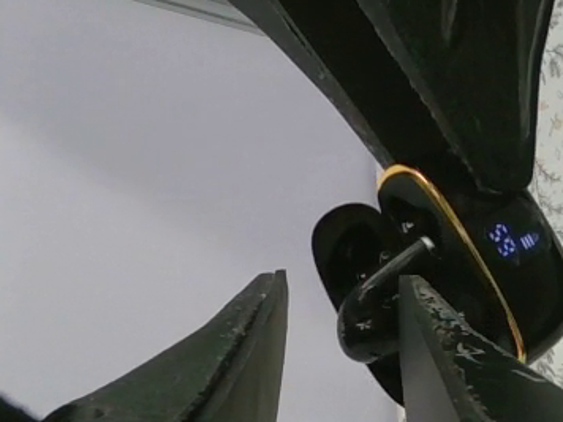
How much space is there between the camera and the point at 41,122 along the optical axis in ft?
2.574

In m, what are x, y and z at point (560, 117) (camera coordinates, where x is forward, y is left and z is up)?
(0.620, -0.265, 0.089)

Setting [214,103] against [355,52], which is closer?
[355,52]

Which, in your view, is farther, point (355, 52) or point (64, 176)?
point (64, 176)

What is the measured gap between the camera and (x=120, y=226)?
774mm

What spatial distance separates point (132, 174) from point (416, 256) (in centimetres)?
68.9

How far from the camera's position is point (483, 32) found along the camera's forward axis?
149 mm

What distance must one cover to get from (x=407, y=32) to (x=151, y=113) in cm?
73.2

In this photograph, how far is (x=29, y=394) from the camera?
67.4 cm

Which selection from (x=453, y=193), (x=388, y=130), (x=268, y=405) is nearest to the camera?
(x=268, y=405)

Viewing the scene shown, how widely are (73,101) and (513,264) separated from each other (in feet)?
2.431

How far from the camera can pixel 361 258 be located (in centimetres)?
15.7

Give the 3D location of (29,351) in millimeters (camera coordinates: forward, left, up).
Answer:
(688, 243, -137)

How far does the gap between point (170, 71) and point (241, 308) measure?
31.35 inches

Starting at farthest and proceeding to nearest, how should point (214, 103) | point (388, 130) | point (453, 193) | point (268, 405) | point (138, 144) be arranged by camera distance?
point (214, 103) → point (138, 144) → point (388, 130) → point (453, 193) → point (268, 405)

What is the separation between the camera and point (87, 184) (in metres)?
0.780

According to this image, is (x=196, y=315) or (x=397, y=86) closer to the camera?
(x=397, y=86)

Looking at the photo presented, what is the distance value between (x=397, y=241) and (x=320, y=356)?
0.671m

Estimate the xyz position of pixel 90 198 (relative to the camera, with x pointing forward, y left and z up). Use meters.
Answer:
(0.774, 0.207, 0.014)

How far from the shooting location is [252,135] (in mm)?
894

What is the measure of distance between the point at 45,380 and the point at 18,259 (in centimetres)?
12.5

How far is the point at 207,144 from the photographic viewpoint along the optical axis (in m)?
0.860

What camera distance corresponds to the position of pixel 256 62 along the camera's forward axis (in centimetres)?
94.2
